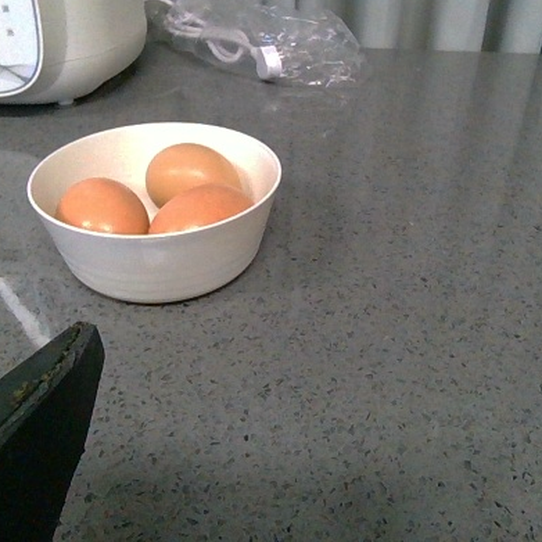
The approach-axis offset between the TCP and the white bowl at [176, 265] is 11 cm.
I need to move sideways to line up with the white bowl, and the move is 5 cm left.
Distance from the fingertips to the egg at [99, 203]: 17 cm.
